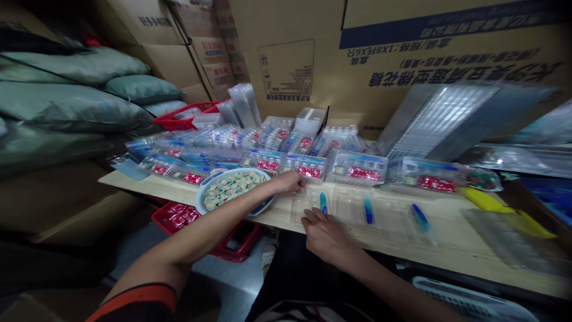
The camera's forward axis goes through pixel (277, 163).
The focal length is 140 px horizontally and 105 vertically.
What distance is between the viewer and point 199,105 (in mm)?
1181

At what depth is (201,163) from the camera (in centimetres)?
64.7

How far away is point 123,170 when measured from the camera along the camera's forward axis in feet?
1.976

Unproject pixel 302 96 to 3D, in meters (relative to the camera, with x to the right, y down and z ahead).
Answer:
(0.114, -0.401, 0.645)

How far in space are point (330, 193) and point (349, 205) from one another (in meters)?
0.069

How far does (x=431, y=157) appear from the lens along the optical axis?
486 mm

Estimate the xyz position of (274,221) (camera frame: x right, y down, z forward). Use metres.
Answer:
(-0.010, 0.218, 0.402)

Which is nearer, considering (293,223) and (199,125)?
(293,223)

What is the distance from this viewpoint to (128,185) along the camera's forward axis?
64.4cm

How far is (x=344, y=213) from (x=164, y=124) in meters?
1.242

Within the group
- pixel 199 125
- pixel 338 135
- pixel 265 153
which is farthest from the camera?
pixel 199 125

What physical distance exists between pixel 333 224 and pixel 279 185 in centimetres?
15.9

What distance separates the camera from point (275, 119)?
0.719 m

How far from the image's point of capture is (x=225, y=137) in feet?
2.186

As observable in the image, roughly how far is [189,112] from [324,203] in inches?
47.47

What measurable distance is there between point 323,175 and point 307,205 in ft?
0.436

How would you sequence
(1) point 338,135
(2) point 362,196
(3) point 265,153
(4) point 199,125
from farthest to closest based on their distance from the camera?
(4) point 199,125 > (1) point 338,135 > (3) point 265,153 > (2) point 362,196

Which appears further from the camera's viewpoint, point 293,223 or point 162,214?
point 162,214

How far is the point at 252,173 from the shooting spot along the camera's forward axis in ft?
1.628

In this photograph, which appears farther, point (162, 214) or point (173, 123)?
point (173, 123)

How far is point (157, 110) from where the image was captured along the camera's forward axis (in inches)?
39.88

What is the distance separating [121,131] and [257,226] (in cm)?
110.5

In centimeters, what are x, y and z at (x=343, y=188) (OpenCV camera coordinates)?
(22.1, 11.2, 47.7)
